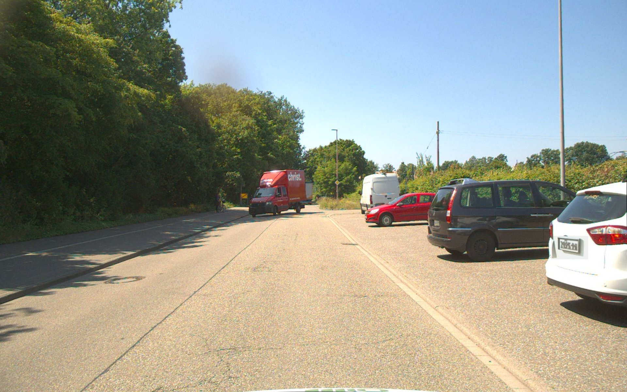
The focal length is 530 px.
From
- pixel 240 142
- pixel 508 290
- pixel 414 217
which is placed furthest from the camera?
pixel 240 142

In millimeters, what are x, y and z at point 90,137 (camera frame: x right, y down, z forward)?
(-10297, -2395, 23810)

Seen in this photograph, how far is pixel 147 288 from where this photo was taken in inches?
358

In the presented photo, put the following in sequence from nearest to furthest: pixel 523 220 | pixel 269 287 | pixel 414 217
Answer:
pixel 269 287
pixel 523 220
pixel 414 217

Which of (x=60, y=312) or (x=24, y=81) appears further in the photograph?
(x=24, y=81)

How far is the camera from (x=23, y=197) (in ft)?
66.3

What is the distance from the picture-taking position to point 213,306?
287 inches

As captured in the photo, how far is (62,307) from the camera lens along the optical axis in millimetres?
7844

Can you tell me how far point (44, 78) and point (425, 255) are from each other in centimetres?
1562

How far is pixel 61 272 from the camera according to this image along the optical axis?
11225 millimetres

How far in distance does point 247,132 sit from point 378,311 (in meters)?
69.0

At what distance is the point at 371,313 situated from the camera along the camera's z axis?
6917mm

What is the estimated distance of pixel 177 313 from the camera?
6.95 m

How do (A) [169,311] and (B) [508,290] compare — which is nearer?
(A) [169,311]

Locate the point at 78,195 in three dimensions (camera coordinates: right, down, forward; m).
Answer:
(-11.29, 0.11, 24.81)

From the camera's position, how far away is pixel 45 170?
23084mm

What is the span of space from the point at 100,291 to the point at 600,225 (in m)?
7.72

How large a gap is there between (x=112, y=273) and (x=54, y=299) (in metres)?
2.97

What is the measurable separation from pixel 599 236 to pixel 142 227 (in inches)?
892

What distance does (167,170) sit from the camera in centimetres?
3979

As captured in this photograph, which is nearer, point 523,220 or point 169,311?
point 169,311

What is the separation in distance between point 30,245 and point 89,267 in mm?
5526

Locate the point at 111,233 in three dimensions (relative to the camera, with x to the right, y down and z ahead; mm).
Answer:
(-8491, 1577, 21656)
